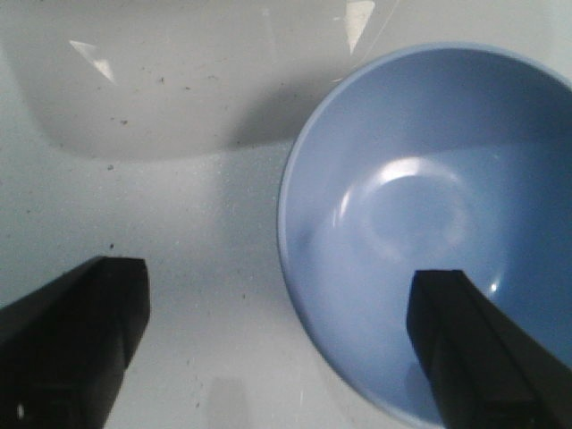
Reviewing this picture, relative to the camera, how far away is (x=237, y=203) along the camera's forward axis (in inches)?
8.35

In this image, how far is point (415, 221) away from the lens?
0.21m

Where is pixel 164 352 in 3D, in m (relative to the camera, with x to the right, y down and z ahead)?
(-0.055, 0.071, 0.198)

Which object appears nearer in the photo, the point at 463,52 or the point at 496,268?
the point at 463,52

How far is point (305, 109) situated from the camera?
0.22 metres

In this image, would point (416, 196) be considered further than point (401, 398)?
Yes

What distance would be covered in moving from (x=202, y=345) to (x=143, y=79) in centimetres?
13.3

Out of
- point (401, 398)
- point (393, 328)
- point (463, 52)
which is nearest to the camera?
point (401, 398)

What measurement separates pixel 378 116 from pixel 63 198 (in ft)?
0.50

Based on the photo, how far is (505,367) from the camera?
0.249 ft

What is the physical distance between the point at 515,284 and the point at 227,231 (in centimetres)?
13.2

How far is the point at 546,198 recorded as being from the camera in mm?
192

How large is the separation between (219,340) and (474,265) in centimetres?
12.3

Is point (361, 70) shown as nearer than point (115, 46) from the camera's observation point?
Yes

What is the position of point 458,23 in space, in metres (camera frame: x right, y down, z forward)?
(0.091, -0.091, 0.234)

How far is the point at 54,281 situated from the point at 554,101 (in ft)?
0.60

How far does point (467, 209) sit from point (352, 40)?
0.341 feet

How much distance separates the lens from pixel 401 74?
0.577 feet

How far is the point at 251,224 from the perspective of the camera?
21.0cm

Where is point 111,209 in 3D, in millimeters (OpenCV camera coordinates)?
(-83, 7, 209)

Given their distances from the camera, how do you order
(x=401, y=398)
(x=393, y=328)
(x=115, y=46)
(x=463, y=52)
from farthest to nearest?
(x=115, y=46)
(x=393, y=328)
(x=463, y=52)
(x=401, y=398)

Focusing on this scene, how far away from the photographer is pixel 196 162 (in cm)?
21.5

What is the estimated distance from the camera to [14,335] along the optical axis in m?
0.07
